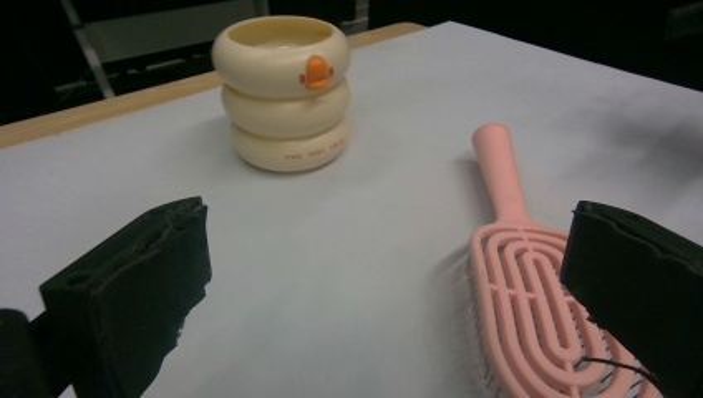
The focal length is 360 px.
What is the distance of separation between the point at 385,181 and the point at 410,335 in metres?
0.132

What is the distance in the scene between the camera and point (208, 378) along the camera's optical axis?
17.3 cm

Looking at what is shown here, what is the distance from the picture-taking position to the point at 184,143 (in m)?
0.325

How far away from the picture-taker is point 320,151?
28.4cm

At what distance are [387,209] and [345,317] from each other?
0.305 feet

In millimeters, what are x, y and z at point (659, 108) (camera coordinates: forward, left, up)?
(402, -349, 102)

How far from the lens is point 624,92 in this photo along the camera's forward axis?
43.5cm

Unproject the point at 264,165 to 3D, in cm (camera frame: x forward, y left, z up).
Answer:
(28.5, 6.8, 2.7)

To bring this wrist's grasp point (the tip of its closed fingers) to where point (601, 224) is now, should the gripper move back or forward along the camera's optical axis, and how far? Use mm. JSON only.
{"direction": "back", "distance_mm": 38}

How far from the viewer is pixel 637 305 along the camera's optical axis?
2.68 inches

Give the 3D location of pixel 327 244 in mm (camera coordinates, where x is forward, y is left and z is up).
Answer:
(239, 15, -30)

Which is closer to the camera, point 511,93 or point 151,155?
point 151,155

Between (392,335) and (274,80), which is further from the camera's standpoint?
(274,80)

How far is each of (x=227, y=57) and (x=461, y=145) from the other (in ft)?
0.700

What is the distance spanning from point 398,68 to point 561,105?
0.646 feet

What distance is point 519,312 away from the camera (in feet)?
0.550

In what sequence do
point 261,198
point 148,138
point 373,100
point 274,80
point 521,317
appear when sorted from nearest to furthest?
point 521,317 < point 274,80 < point 261,198 < point 148,138 < point 373,100

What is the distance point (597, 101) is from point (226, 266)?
0.438m

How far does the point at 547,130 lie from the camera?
360 millimetres

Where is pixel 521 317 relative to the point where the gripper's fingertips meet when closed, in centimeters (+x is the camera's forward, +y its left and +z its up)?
(5.3, -6.9, -4.8)

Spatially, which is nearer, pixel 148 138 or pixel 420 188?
pixel 420 188

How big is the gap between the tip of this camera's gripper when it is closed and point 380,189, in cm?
17.2

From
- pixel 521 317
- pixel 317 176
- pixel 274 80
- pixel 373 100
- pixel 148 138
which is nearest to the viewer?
pixel 521 317

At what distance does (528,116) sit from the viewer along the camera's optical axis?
38.0 centimetres

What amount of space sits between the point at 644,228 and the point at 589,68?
530mm

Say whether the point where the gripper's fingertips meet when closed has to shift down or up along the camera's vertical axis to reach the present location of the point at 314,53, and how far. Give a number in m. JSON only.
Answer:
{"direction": "up", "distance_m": 0.104}

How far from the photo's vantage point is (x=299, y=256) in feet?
0.757
